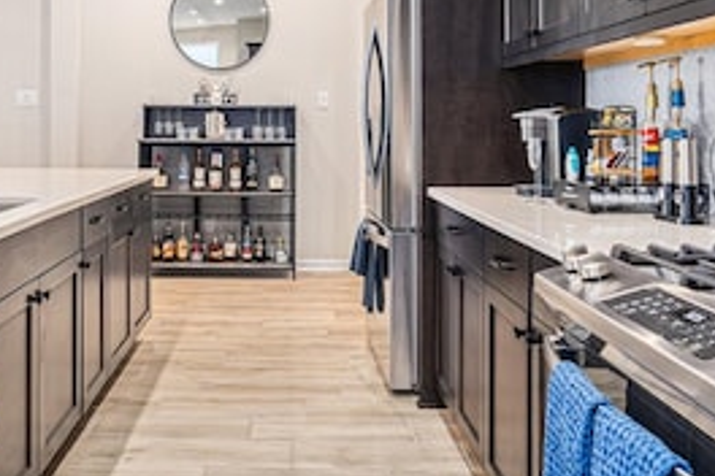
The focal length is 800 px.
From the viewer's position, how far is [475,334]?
2.62 m

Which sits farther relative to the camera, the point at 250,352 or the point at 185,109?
the point at 185,109

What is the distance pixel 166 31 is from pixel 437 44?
10.4 feet

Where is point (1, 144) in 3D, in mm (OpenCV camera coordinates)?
(-2679, -695, 5737)

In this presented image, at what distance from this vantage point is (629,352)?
1158 mm

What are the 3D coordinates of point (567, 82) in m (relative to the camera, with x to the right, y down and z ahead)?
(0.82, -0.64, 3.27)

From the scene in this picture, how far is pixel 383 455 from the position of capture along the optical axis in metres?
2.81

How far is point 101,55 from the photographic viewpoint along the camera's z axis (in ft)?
18.8

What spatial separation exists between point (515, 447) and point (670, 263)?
33.9 inches

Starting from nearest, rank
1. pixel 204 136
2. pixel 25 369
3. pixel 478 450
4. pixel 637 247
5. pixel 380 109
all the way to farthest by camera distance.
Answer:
pixel 637 247, pixel 25 369, pixel 478 450, pixel 380 109, pixel 204 136

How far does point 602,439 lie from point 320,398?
2263 millimetres

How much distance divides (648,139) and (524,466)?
101cm

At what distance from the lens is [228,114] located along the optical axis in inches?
233

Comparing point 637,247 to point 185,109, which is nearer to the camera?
point 637,247

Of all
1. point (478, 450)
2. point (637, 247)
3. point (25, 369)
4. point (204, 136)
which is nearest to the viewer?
point (637, 247)

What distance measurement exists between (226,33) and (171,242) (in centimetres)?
159

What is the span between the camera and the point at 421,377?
331 centimetres

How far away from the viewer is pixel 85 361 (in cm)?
275

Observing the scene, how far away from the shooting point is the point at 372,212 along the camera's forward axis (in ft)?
12.2

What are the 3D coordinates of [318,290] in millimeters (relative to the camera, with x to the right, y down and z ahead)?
(-280, 323, 5386)

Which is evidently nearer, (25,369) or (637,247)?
(637,247)

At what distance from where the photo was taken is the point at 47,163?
5.75 meters

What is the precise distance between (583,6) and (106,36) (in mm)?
4245
